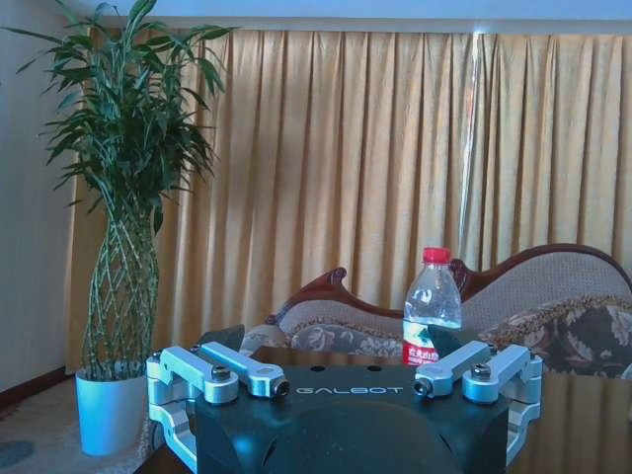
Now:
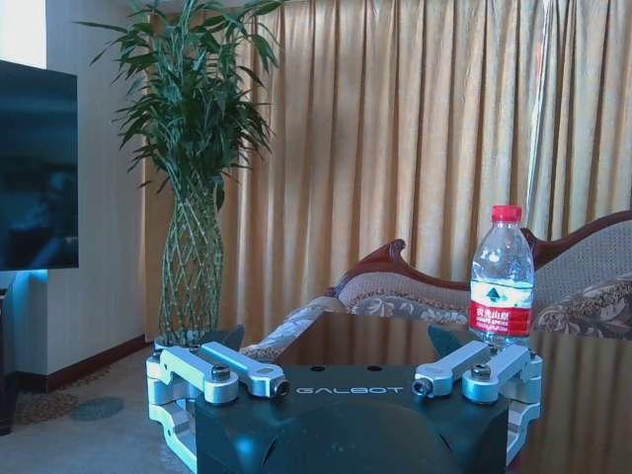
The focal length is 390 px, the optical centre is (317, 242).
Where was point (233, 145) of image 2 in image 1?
[174, 167]
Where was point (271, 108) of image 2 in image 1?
[215, 131]
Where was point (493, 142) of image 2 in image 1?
[429, 177]
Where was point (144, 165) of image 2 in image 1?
[75, 183]
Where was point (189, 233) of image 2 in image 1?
[121, 257]
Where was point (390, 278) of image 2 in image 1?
[331, 307]
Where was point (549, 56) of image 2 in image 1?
[478, 102]
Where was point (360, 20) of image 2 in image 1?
[308, 53]
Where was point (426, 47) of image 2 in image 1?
[369, 84]
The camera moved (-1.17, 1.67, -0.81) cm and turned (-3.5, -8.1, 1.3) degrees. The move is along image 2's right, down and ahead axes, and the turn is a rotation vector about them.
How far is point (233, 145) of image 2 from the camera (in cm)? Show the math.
Match in image 1: (174, 167)
Lens distortion: small
With the camera's turn undone = (174, 167) rotated by (3.5, 8.1, -1.3) degrees = (231, 148)
Shift in y = 148 - 145 = 3 px, too small to triangulate
Depth: about 195.9 cm
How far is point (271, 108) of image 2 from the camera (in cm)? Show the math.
Match in image 1: (215, 131)
Lens distortion: small
With the camera's turn undone = (215, 131) rotated by (3.5, 8.1, -1.3) degrees = (268, 110)
Shift in x = 268 - 271 = -3 px, too small to triangulate
Depth: about 255.4 cm
